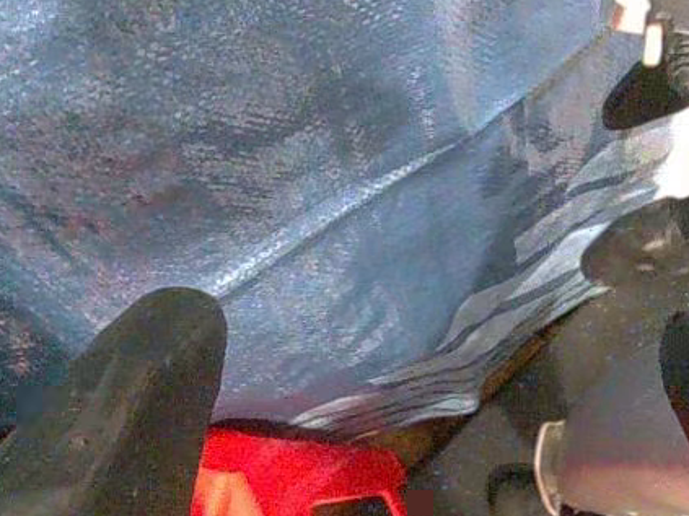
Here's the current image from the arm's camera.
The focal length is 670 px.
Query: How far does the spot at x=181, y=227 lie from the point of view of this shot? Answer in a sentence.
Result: The estimated depth of the spot at x=181, y=227 from the camera is 9.4 inches.
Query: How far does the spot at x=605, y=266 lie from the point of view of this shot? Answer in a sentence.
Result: The estimated depth of the spot at x=605, y=266 from the camera is 11.5 inches.
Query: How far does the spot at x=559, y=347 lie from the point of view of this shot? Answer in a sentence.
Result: The estimated depth of the spot at x=559, y=347 from the camera is 30.0 inches.
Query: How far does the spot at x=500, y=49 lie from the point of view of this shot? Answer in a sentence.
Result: The estimated depth of the spot at x=500, y=49 from the camera is 11.0 inches.
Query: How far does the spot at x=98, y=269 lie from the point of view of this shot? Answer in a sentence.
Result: The estimated depth of the spot at x=98, y=269 from the camera is 9.1 inches.
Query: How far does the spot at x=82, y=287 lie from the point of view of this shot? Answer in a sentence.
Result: The estimated depth of the spot at x=82, y=287 from the camera is 9.2 inches.
